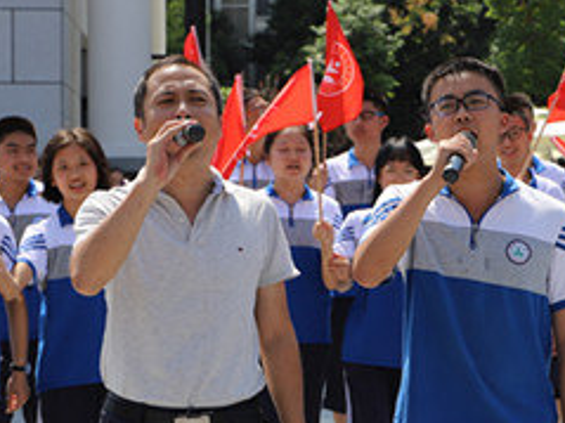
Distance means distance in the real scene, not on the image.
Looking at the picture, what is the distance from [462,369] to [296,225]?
3.87 meters

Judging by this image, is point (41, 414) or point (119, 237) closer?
point (119, 237)

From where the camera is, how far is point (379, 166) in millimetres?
7817

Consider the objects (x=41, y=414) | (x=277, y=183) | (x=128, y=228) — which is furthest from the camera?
(x=277, y=183)

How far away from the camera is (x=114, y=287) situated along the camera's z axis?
4295 millimetres

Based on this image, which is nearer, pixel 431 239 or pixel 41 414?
pixel 431 239

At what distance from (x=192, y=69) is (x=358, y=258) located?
0.66 m

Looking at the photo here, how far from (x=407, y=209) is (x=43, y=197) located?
3709mm

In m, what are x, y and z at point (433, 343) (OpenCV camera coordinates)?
(0.41, 0.36, 4.42)

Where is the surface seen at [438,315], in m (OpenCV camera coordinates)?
(0.42, 0.28, 4.43)

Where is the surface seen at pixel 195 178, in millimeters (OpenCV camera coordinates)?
(-228, -87, 4306)

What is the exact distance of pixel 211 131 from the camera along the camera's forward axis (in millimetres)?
4221

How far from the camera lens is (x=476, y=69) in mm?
4436

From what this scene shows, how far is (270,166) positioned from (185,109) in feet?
15.1

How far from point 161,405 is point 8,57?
35.8 ft

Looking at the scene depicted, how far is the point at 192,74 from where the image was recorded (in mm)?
4266

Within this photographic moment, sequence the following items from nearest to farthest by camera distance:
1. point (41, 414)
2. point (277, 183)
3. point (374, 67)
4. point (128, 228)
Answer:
point (128, 228) < point (41, 414) < point (277, 183) < point (374, 67)

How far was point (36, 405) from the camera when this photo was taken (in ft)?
25.6

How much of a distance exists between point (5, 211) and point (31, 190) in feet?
0.60

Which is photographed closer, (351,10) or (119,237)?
(119,237)

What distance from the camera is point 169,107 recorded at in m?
4.20

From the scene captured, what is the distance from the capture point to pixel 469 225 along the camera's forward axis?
4.44 m

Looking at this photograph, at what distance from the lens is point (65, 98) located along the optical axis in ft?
48.8
